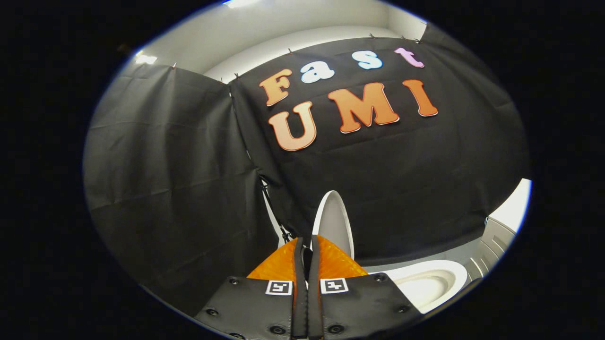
[INFO] the point at (269, 273) camera distance (cm): 7
[INFO] measured depth of the point at (435, 203) (cm): 52
[INFO] camera-to-point at (427, 111) distance (cm): 45
